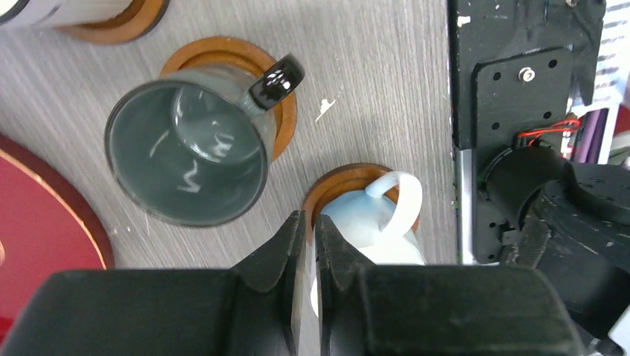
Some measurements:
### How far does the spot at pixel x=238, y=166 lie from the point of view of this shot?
The camera sees the spot at pixel x=238, y=166 at a depth of 24.9 cm.

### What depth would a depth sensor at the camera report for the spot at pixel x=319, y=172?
In this image, the depth of the spot at pixel x=319, y=172 is roughly 28.9 cm.

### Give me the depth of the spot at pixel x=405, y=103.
Along the camera's viewing axis, the spot at pixel x=405, y=103 is 25.9 cm out.

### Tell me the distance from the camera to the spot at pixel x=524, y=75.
The spot at pixel x=524, y=75 appears at a camera distance of 24.2 cm.

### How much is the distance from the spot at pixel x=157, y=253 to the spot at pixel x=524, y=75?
Measured point to point, the spot at pixel x=157, y=253 and the spot at pixel x=524, y=75 are 37.1 cm apart.

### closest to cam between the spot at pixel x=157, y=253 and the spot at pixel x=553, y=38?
Comparing the spot at pixel x=157, y=253 and the spot at pixel x=553, y=38, the smaller distance from the camera belongs to the spot at pixel x=553, y=38.

